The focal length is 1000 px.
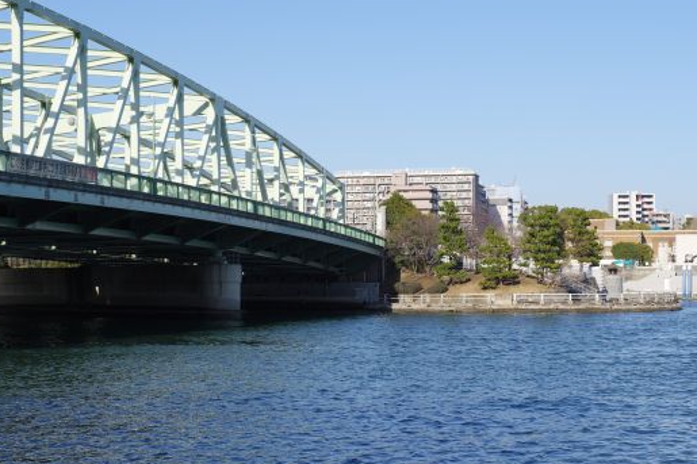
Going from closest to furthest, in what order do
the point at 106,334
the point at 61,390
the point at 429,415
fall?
the point at 429,415 → the point at 61,390 → the point at 106,334

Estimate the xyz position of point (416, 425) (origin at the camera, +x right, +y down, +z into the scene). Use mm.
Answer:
(2278, 6516, 33488)

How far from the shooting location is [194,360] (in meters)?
54.8

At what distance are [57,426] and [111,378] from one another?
13.7 metres

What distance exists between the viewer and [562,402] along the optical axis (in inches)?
1534

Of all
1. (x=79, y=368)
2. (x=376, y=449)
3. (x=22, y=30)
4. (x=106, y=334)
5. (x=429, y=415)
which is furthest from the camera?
(x=106, y=334)

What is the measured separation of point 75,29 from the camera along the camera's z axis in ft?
220

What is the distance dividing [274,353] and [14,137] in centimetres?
2033

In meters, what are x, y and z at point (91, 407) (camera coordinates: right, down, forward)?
(-9.46, 6.48, 36.91)

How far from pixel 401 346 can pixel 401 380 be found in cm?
1917

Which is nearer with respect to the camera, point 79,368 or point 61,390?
point 61,390

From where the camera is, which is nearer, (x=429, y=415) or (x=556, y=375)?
(x=429, y=415)

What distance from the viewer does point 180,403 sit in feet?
125

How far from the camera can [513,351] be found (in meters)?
61.5

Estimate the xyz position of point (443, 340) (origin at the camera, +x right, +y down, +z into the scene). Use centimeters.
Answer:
(678, 775, 7128)

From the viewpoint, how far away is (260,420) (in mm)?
34466

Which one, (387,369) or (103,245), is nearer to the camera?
(387,369)

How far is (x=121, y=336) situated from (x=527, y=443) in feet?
160

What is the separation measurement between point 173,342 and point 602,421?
126 ft

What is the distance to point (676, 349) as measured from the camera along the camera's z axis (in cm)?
6342

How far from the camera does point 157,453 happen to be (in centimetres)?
2860

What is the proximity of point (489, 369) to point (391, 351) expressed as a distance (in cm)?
1230

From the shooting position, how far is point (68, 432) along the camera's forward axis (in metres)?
31.8
